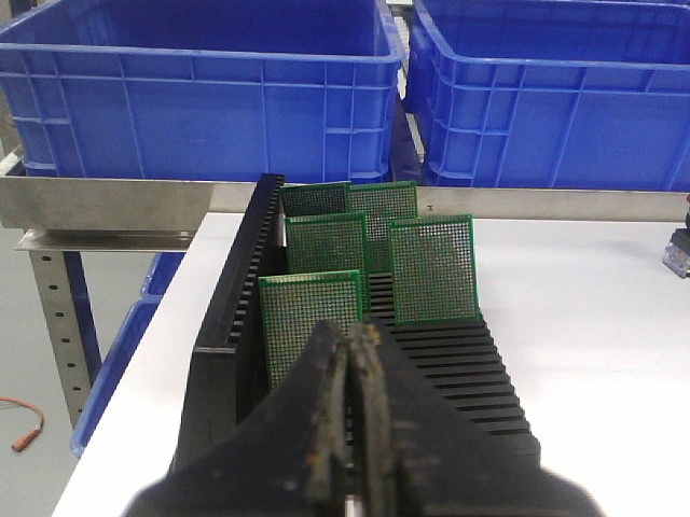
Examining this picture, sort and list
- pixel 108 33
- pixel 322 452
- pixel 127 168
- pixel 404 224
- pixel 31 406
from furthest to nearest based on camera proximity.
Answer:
pixel 31 406 > pixel 108 33 > pixel 127 168 > pixel 404 224 > pixel 322 452

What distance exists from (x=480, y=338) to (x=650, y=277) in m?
0.250

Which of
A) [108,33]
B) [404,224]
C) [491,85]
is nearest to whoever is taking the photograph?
[404,224]

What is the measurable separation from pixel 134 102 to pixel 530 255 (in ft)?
1.406

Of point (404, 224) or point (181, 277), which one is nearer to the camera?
point (404, 224)

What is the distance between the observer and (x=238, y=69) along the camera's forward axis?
519 millimetres

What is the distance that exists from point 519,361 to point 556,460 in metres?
0.089

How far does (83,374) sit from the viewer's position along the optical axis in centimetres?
83.7

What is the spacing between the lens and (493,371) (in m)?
0.332

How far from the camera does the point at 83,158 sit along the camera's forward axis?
56.9 centimetres

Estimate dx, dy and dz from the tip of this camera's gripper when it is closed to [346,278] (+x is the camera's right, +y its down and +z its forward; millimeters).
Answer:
(1, -8, 196)

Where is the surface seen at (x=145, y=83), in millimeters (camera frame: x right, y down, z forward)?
(-197, -150, 524)

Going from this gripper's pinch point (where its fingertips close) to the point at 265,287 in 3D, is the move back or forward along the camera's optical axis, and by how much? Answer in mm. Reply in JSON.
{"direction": "forward", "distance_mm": 198}

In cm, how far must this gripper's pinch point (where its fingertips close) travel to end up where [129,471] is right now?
24.3

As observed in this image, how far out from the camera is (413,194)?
1.432 ft

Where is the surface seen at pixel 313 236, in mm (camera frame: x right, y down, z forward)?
(-24, 0, 389)

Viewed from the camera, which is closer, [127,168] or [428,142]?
[127,168]

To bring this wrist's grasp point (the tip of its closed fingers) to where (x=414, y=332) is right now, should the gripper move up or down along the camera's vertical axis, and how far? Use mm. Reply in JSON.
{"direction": "down", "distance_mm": 34}

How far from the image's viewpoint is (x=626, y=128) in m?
0.576

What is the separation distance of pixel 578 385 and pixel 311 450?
36.1 cm

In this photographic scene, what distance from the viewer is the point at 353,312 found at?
0.316 meters

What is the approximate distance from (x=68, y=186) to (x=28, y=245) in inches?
3.80

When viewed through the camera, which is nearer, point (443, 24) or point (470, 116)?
point (470, 116)

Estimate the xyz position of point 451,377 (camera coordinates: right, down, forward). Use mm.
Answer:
(65, 87, 329)

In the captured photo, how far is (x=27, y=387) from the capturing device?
126.5 cm

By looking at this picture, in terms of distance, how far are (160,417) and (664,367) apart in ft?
1.167

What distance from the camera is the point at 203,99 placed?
538 millimetres
